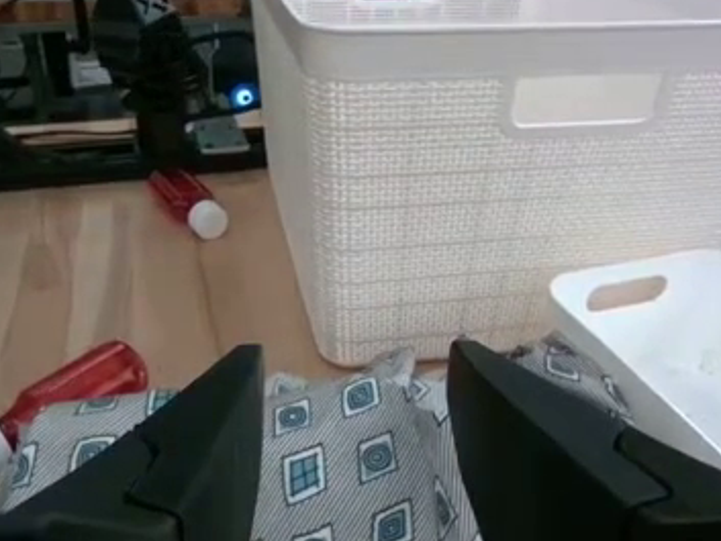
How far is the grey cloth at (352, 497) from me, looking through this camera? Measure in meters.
It's about 0.262 m away.

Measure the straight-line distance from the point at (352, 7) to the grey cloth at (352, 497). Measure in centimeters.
It comes to 51.7 cm.

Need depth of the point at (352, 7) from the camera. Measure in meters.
0.646 m from the camera.

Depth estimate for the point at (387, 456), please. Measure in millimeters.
Around 272 mm.

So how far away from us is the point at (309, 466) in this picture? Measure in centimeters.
Depth: 26.5 cm.

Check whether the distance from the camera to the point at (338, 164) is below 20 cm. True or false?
False.

